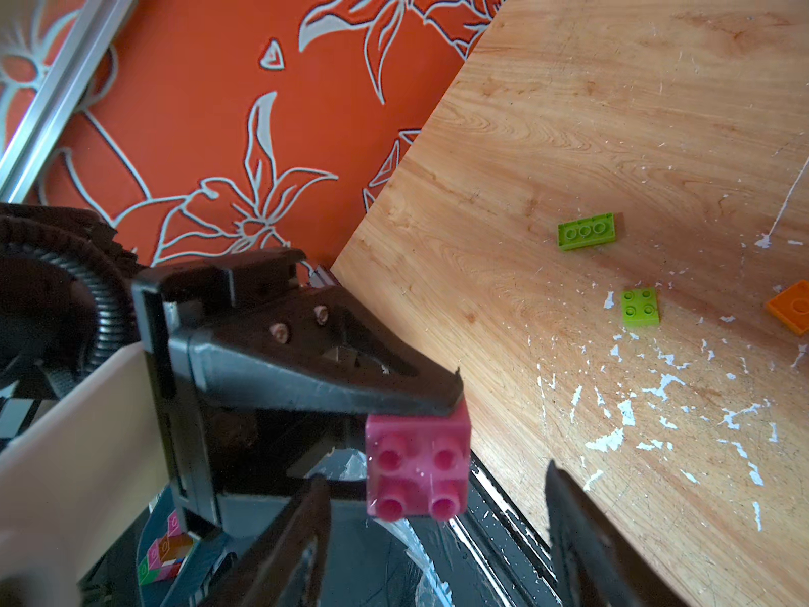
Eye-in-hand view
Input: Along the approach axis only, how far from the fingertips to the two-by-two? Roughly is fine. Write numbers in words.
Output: Twenty-four centimetres
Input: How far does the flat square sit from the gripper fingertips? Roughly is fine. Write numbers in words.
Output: Thirty-six centimetres
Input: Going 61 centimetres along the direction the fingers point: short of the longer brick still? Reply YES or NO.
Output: NO
